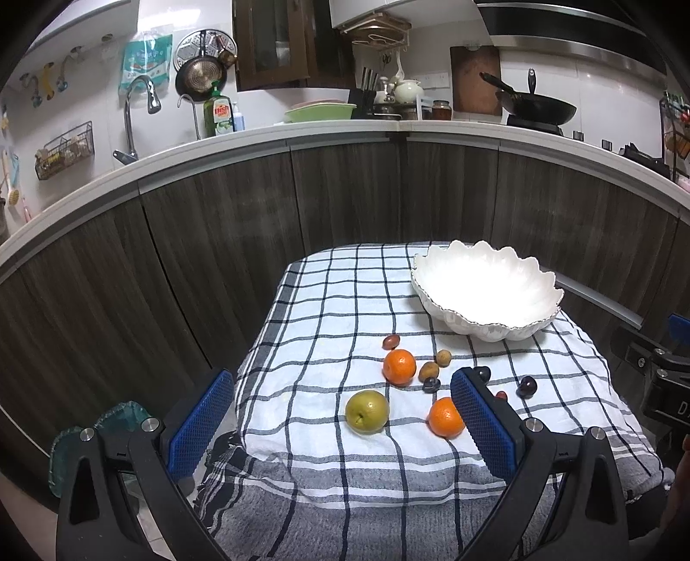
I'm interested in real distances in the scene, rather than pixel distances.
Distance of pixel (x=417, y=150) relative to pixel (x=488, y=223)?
Estimated: 34.7 centimetres.
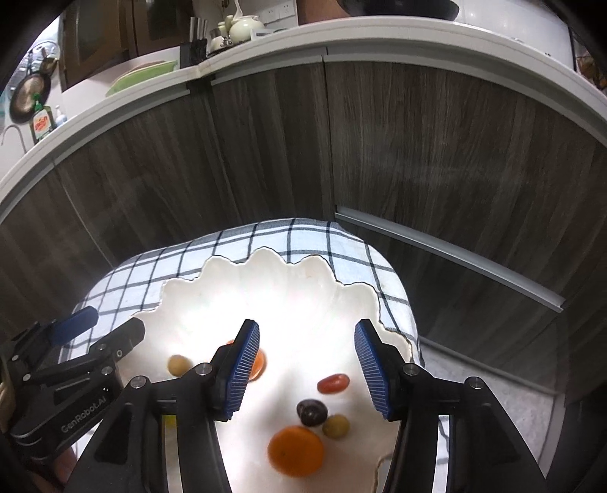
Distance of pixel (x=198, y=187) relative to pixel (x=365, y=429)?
Estimated: 68.3 centimetres.
